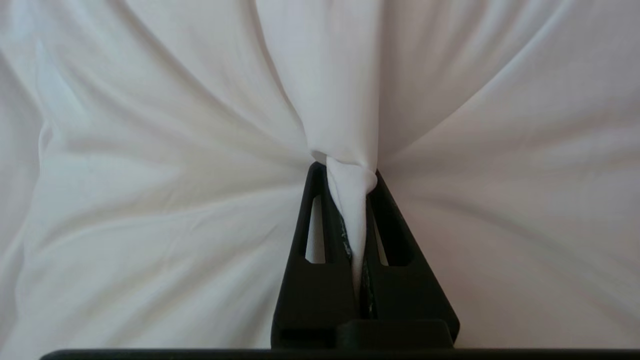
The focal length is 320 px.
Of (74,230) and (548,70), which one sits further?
(74,230)

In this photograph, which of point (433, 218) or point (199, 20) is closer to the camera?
point (433, 218)

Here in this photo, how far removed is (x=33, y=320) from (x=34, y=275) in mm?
28

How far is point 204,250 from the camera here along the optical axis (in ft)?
0.62

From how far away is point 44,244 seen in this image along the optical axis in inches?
8.13

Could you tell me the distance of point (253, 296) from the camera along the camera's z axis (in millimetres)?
179

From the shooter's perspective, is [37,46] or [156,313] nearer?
[156,313]

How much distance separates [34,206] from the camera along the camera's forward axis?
0.23m

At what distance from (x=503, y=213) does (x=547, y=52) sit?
0.293ft

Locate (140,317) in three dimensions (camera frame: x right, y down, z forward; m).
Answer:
(-0.107, 0.081, 0.190)

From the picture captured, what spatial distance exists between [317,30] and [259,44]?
38mm

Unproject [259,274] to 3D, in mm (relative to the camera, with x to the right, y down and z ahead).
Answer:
(-35, 52, 181)

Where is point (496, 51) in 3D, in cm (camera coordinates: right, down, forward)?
(9.6, -7.2, 17.5)

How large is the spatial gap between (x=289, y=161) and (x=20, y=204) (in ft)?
0.67

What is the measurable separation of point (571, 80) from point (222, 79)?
0.19 m

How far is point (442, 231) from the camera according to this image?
0.17 meters

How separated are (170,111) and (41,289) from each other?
142mm

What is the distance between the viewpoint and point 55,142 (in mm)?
221

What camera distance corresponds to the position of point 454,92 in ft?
0.58

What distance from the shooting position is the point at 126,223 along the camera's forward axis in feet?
0.65

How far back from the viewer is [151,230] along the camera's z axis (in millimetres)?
197
